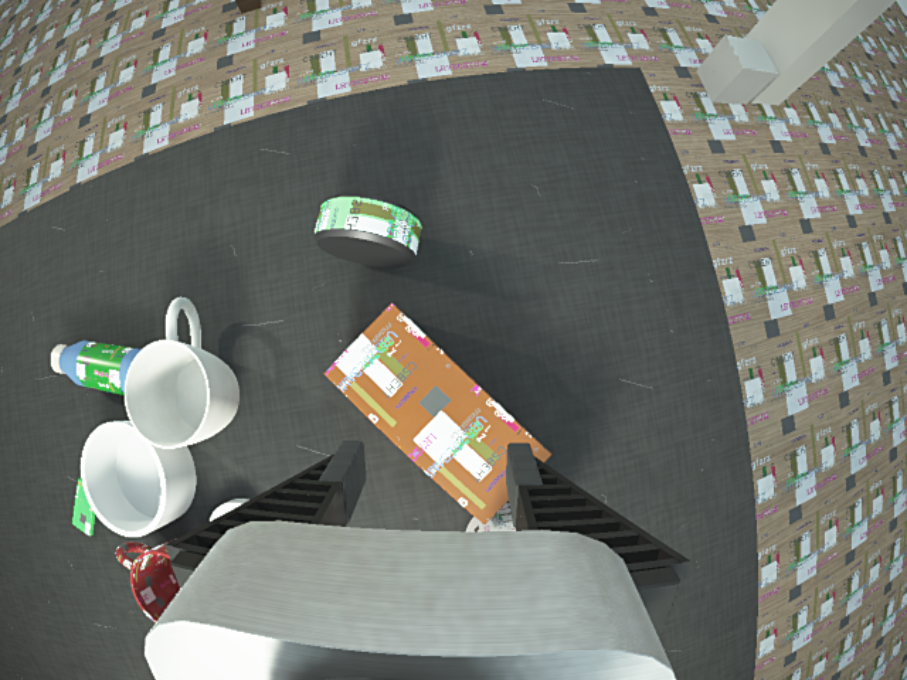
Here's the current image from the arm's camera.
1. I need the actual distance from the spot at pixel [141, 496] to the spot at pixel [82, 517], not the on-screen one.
99 millimetres
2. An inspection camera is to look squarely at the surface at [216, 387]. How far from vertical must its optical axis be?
89 deg
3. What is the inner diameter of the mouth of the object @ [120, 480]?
95 millimetres
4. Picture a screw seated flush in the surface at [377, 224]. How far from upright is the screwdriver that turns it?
20 deg
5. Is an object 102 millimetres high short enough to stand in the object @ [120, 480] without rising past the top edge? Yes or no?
no
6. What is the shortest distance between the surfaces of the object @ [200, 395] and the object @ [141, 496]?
8 millimetres
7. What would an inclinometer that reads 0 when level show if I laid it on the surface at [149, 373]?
87 deg
